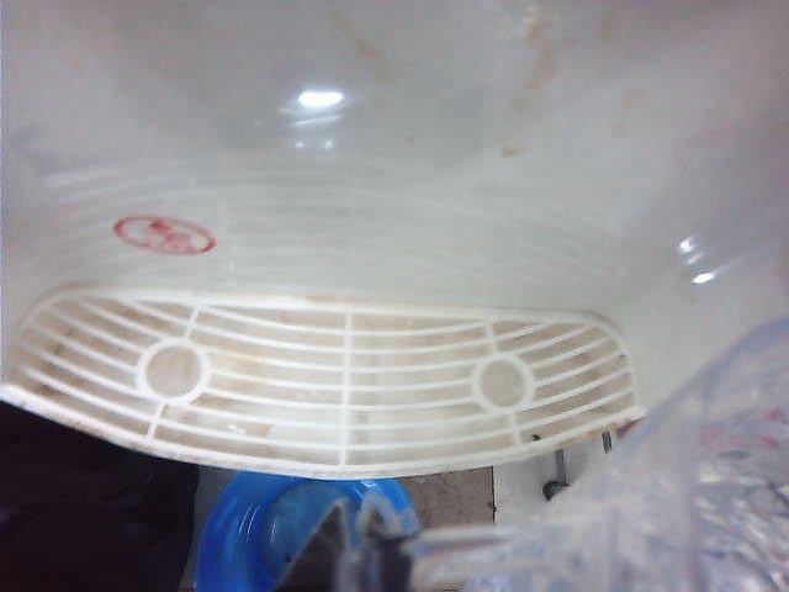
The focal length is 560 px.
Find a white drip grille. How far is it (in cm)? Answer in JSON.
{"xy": [334, 390], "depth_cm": 20.7}
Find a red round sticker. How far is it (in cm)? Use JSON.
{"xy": [163, 234], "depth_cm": 16.1}
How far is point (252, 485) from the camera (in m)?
0.630
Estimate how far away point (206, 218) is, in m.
0.150
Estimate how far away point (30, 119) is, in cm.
11.0
